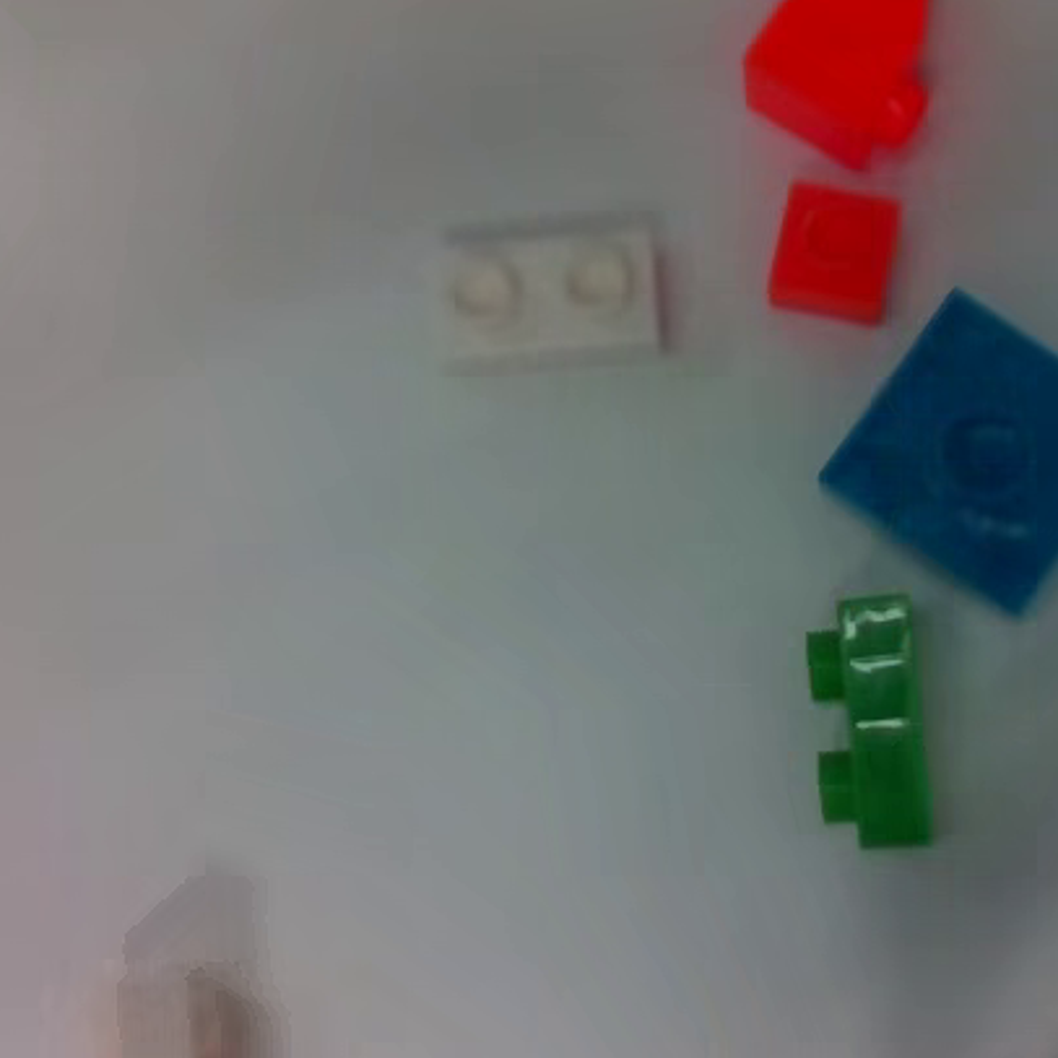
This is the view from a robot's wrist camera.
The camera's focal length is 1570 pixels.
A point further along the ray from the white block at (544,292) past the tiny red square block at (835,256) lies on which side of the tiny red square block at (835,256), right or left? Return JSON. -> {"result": "right"}
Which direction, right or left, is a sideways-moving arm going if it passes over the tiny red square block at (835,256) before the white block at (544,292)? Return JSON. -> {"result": "left"}
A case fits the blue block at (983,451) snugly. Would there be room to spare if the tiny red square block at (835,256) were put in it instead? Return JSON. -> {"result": "yes"}
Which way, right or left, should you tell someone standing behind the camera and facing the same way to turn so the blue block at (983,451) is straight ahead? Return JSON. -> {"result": "right"}
